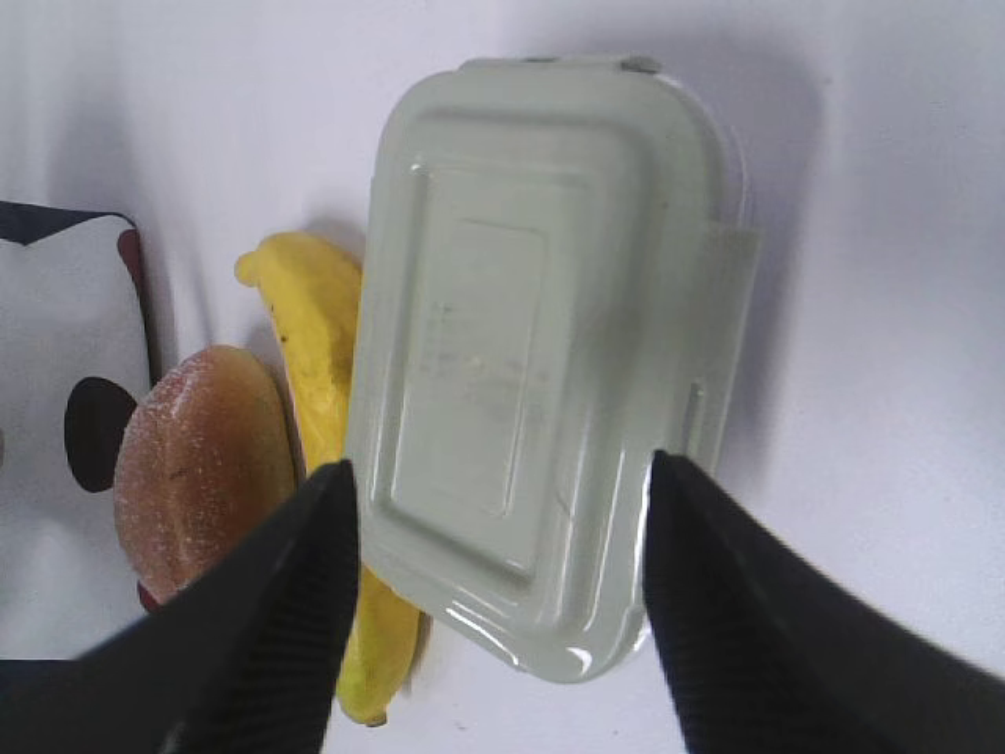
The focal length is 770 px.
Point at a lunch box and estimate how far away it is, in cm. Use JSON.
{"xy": [534, 347], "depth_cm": 17.6}
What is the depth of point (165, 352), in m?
0.403
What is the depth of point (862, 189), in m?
0.187
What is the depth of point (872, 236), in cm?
18.6
